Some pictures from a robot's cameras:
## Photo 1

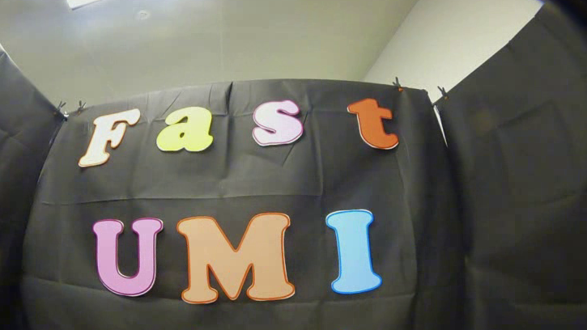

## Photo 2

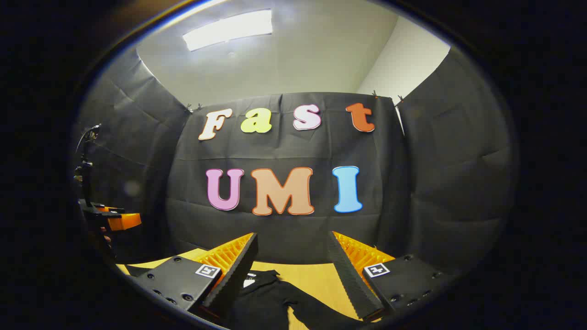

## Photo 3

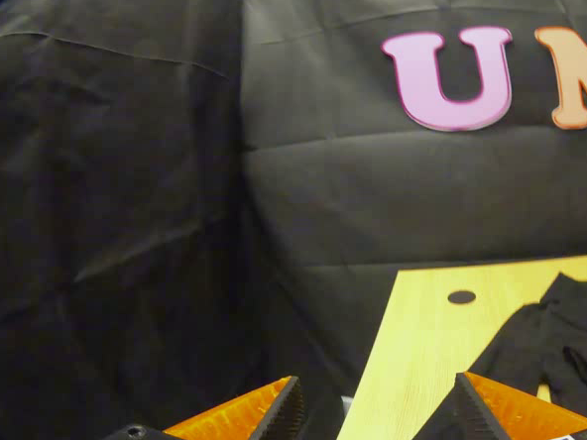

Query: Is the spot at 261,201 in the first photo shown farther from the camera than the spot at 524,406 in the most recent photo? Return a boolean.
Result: True
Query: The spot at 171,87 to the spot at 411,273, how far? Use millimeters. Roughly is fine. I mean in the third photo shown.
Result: Roughly 668 millimetres
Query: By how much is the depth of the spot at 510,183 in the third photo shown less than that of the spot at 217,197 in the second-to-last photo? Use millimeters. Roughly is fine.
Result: 340 millimetres
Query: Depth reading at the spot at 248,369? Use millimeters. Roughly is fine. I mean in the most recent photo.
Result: Roughly 726 millimetres
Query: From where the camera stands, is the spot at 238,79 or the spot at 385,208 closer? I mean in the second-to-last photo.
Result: The spot at 385,208
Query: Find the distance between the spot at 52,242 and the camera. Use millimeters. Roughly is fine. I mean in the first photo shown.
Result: Roughly 705 millimetres
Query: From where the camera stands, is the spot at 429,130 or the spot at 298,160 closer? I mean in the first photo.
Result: The spot at 298,160
